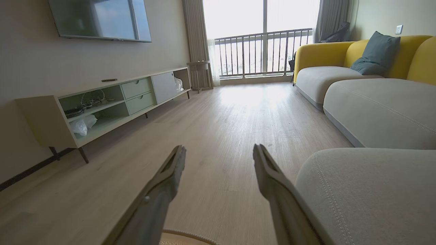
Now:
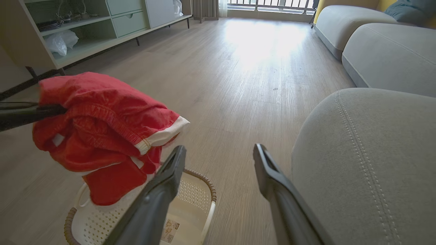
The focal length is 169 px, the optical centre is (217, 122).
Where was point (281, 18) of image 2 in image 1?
[266, 81]
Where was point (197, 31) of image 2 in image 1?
[196, 100]
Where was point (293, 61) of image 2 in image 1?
[282, 117]
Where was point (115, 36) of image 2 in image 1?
[128, 114]
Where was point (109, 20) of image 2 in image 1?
[123, 103]
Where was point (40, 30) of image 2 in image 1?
[67, 118]
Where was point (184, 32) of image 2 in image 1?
[185, 102]
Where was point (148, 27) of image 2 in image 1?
[155, 103]
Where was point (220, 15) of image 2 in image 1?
[214, 85]
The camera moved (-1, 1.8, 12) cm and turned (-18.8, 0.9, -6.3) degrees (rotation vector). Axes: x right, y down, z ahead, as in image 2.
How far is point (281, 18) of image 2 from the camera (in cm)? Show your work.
Same point in image 1: (266, 81)
Lens distortion: small
Without the rotation = (266, 81) rotated by (18.8, -0.9, 6.3) degrees = (278, 22)
Parallax in y = 22 - 18 = 4 px, too small to triangulate
Depth by eye ≈ 272.1 cm
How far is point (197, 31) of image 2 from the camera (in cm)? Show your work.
Same point in image 1: (196, 100)
Lens distortion: small
Without the rotation = (196, 100) rotated by (18.8, -0.9, 6.3) degrees = (197, 36)
Parallax in y = 36 - 31 = 5 px, too small to triangulate
Depth by eye ≈ 219.7 cm
